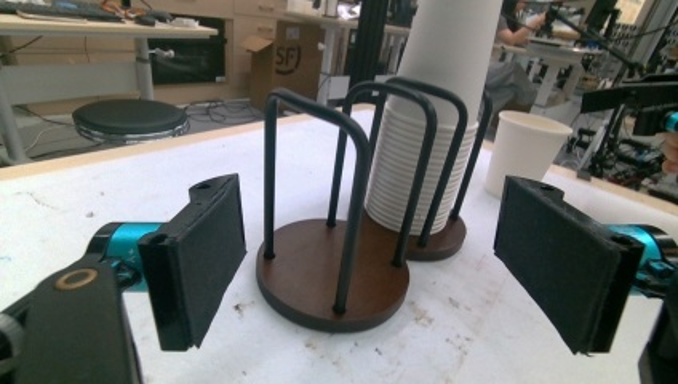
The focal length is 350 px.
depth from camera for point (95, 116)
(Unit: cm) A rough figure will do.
about 103 cm

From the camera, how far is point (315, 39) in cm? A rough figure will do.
about 258 cm

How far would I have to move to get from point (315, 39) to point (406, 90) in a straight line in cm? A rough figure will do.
about 261 cm

